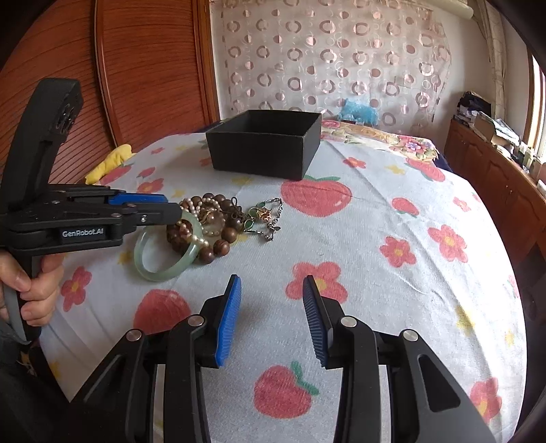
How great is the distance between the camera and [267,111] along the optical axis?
12.14 inches

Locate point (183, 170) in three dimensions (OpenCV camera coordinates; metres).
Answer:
(-0.133, -0.089, 0.286)

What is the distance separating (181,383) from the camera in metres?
0.04

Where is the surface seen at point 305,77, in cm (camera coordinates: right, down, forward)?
(32.0, -145.1, 160.4)

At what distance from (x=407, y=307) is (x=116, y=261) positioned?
0.849 ft

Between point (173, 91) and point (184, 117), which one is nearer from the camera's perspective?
point (173, 91)

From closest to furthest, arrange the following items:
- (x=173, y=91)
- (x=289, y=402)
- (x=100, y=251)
1. (x=289, y=402)
2. (x=100, y=251)
3. (x=173, y=91)

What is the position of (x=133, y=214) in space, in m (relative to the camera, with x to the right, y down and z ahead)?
(-0.094, -0.010, 0.120)

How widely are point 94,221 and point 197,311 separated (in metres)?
0.09

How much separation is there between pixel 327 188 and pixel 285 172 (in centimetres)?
5.2

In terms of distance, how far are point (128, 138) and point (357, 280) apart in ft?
3.44

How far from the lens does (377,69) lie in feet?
4.29

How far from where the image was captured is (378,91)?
4.773ft

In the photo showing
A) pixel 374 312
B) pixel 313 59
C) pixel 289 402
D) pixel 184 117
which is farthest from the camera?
pixel 313 59

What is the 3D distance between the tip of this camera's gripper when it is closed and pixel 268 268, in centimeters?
2.9

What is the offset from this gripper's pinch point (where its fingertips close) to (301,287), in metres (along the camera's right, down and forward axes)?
(0.019, 0.004, 0.015)

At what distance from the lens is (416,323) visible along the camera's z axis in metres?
0.11

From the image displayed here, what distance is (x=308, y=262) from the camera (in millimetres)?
159

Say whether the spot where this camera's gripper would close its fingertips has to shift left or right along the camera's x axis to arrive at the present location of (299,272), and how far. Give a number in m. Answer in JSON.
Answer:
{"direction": "right", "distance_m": 0.019}

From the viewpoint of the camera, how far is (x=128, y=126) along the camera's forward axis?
717mm

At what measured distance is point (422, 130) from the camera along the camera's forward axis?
4.817ft

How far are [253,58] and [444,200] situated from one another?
2212 millimetres

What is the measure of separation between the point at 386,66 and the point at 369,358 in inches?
85.31

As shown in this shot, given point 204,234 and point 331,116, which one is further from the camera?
point 331,116

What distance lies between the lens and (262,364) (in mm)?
106

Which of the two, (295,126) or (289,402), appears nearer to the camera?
(289,402)

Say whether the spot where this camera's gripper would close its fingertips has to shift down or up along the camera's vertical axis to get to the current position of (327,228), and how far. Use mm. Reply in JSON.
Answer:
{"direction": "up", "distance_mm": 38}
